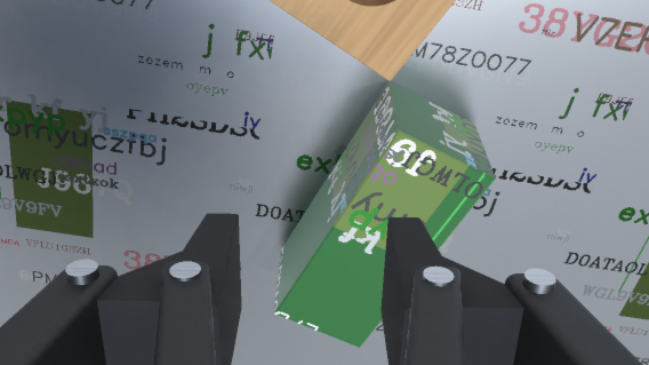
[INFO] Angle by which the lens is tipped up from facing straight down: 32°
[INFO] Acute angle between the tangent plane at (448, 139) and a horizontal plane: 90°
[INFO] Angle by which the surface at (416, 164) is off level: 0°
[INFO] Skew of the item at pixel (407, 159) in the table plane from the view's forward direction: 27°
